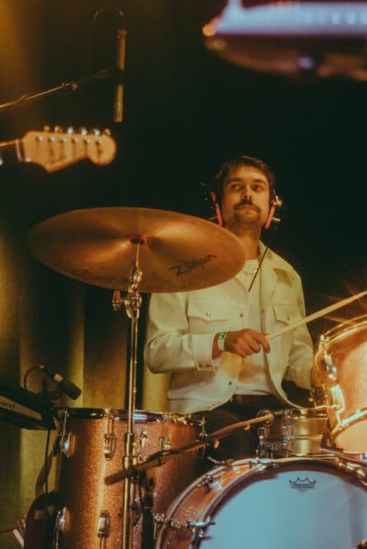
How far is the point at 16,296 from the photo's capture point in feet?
14.9

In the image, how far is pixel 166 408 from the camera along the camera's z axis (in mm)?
4585

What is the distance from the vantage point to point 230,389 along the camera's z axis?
363cm

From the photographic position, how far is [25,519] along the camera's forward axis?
3.72 m

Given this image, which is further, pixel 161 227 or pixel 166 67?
pixel 166 67

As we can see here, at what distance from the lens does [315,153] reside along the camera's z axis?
471cm

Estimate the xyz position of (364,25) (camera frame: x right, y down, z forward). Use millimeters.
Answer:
(217, -298, 970)

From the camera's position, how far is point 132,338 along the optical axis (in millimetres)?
3038

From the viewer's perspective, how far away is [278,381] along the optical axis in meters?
3.78

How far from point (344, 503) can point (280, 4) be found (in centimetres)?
214

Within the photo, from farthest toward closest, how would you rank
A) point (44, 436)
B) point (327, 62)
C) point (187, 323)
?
point (44, 436), point (187, 323), point (327, 62)

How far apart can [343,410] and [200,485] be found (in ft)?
1.88

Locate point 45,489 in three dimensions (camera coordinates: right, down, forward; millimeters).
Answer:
(-619, 967, 3639)

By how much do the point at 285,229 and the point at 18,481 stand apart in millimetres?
2067

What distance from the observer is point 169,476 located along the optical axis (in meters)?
3.15

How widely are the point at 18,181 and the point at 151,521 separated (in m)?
2.51

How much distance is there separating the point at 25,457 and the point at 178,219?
2.19 m

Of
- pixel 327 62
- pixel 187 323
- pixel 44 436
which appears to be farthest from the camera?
pixel 44 436

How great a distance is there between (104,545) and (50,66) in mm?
2841

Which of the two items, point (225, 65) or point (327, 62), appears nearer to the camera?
point (327, 62)

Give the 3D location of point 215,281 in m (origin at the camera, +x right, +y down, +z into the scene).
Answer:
(0.13, 0.03, 3.26)

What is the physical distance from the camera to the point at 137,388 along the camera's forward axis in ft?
14.9

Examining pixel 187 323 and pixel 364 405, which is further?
pixel 187 323
